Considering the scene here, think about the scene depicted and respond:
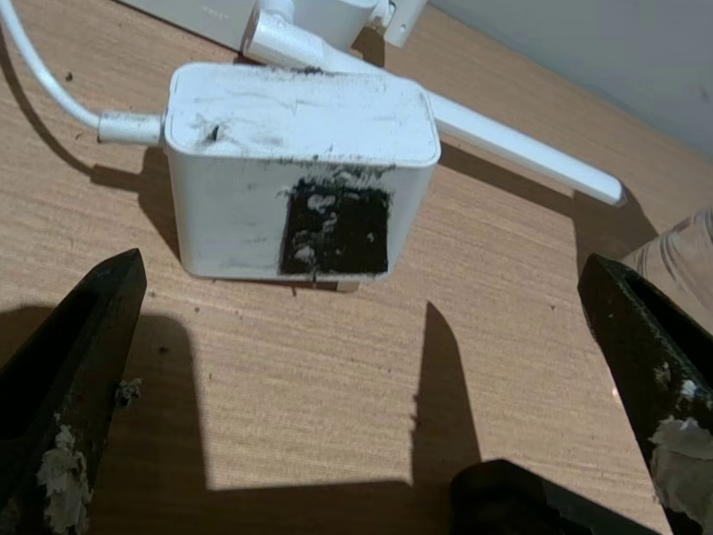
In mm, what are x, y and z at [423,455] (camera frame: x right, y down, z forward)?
(18, 50, 150)

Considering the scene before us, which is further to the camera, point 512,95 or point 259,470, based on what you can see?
point 512,95

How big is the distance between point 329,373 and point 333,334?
0.012 metres

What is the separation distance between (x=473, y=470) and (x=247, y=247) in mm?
74

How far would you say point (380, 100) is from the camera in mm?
124

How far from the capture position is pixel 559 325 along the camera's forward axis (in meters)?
0.214

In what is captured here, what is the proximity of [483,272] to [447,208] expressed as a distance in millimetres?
28

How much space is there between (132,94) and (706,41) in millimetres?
381

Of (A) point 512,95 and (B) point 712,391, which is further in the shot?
(A) point 512,95

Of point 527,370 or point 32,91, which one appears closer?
point 32,91

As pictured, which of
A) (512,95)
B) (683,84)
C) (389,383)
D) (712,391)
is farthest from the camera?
(683,84)

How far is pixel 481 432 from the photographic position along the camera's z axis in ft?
0.547

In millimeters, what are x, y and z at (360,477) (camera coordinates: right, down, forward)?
(1, 51, 138)

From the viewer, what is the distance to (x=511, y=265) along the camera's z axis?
218 mm

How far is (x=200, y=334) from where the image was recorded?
13.9cm

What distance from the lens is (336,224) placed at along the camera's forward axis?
5.01 inches

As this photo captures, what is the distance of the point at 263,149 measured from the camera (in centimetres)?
11.1

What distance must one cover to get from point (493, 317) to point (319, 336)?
6.9 cm

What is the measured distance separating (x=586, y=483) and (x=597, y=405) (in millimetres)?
33

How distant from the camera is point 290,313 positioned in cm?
15.7

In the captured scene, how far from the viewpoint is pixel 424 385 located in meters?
0.165

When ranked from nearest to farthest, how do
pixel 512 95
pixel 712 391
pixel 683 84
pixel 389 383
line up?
pixel 712 391, pixel 389 383, pixel 512 95, pixel 683 84

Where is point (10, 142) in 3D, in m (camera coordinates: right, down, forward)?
(-0.088, -0.032, 0.141)
